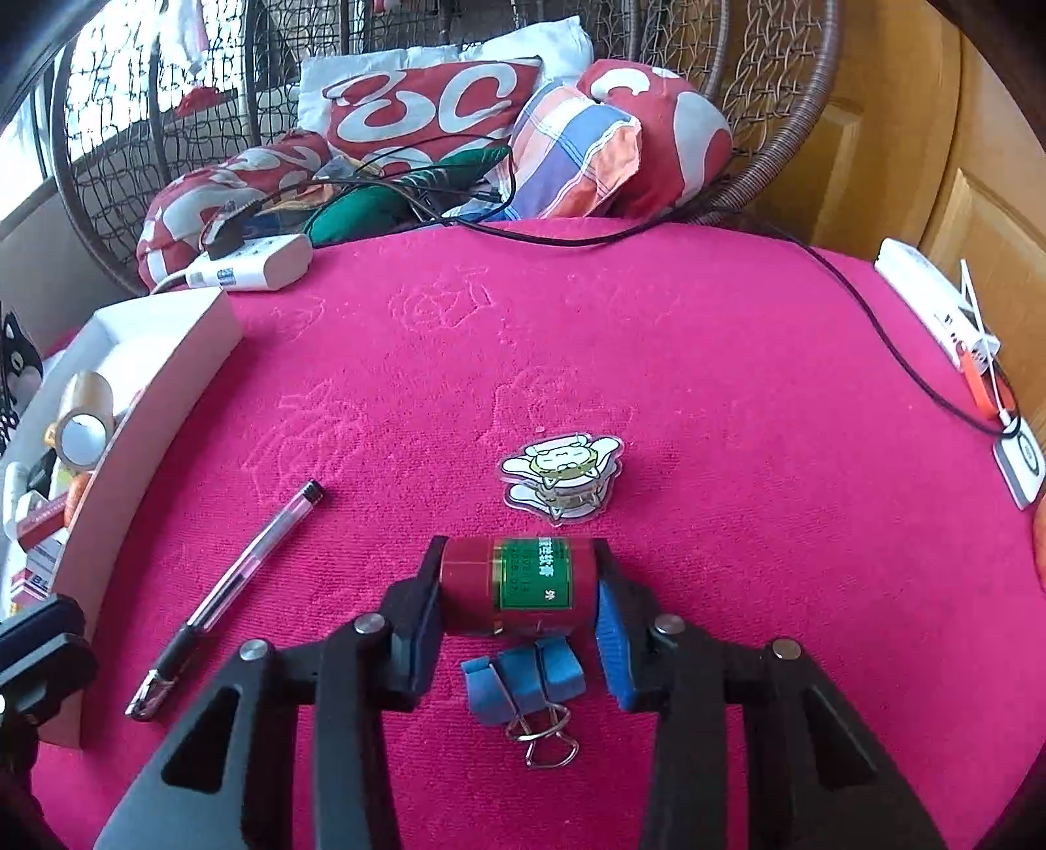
<question>If the camera's view of one object were obstructed by the other after lining them up, which would be getting obstructed, the cartoon charm or the power strip?</question>
<answer>the power strip</answer>
<question>Suppose the lens faces north horizontally: is the power strip more to the east or west of the image centre?</question>
<answer>west</answer>
<question>With only leftward moves allowed in the camera's view, which of the cartoon charm or the power strip should be moved to close the gap between them?</question>
<answer>the cartoon charm</answer>
<question>Considering only the cartoon charm and the power strip, is the cartoon charm in the background or the foreground?</question>
<answer>the foreground</answer>
